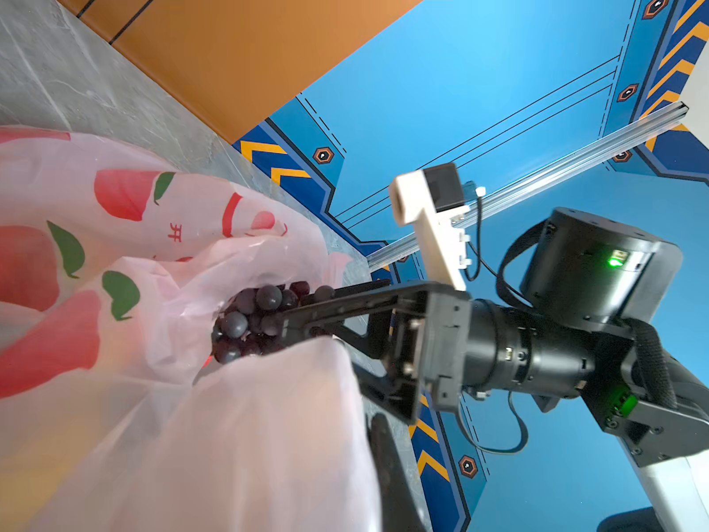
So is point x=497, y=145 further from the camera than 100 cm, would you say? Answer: no
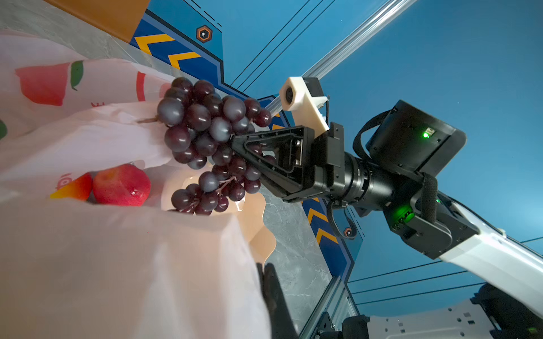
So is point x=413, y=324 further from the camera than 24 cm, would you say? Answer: yes
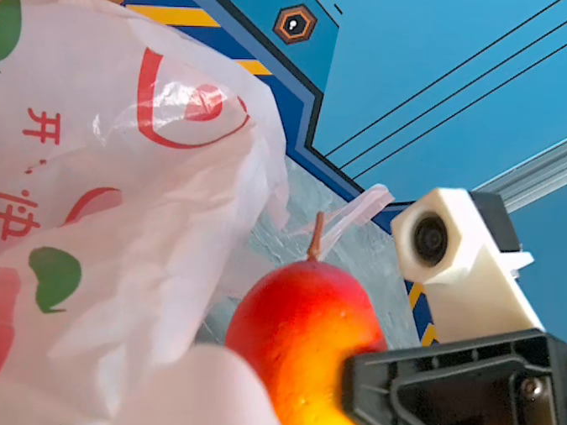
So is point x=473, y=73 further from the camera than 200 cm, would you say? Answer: no
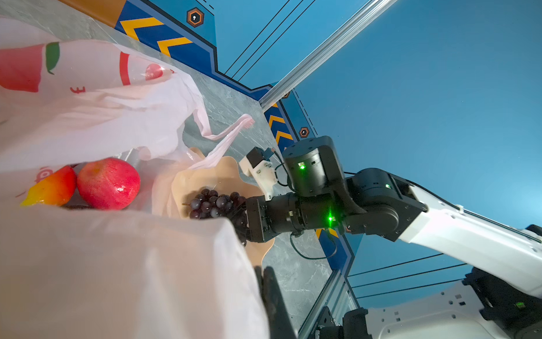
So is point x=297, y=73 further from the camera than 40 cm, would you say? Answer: yes
